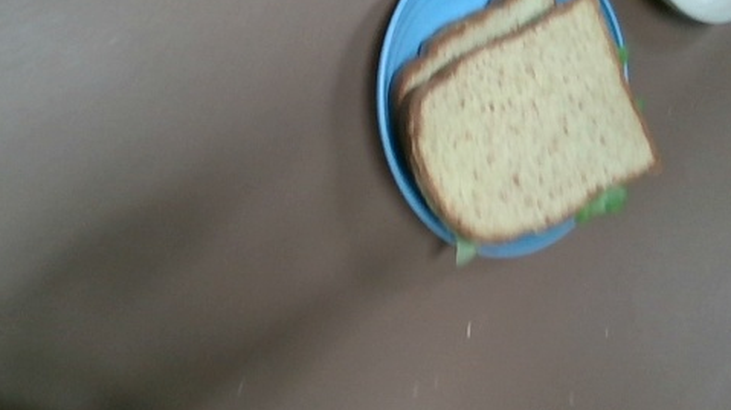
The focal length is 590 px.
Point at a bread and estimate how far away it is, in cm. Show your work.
Position in the image: (528, 125)
Opposite edges: (483, 47), (573, 213)
Size in the image = sqrt((573 - 483)^2 + (213 - 47)^2) = 189 px
Real size: about 11.3 cm
Depth = focal length * real size / size in the image = 590 * 11.3 / 189 = 35.3 cm
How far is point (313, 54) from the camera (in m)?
0.33
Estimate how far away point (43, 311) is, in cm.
28.0
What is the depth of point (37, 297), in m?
0.28
